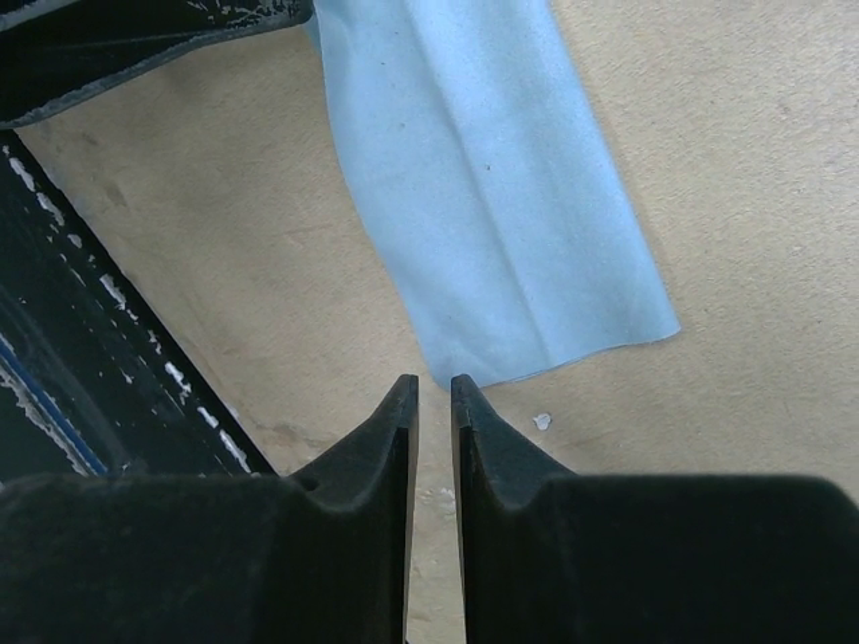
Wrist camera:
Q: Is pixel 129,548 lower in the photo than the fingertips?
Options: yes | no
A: yes
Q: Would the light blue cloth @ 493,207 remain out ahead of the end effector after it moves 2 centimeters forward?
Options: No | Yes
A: Yes
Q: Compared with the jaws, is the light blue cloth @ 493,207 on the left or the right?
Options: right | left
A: right
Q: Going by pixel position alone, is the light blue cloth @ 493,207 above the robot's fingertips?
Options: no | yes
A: yes
